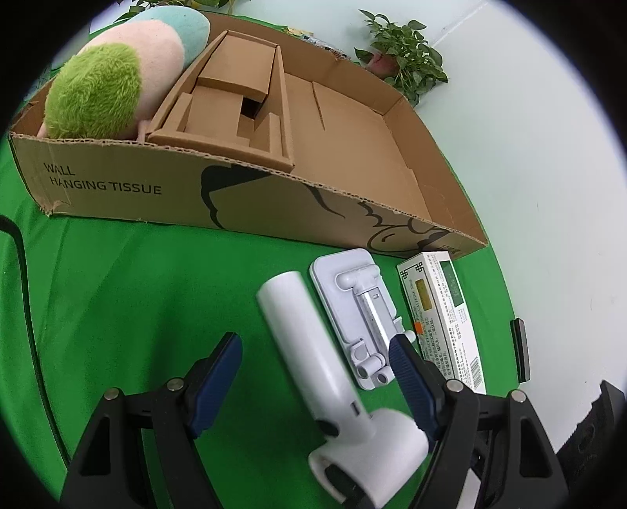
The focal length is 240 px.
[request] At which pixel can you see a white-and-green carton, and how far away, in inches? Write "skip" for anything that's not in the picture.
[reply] column 443, row 316, 7.9 inches
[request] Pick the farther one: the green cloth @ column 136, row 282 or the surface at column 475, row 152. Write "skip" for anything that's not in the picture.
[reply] The surface at column 475, row 152.
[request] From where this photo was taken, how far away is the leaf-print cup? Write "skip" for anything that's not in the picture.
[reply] skip
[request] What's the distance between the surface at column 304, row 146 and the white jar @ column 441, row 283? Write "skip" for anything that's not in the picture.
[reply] skip
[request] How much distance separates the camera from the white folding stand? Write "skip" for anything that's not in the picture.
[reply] ~7.1 inches.
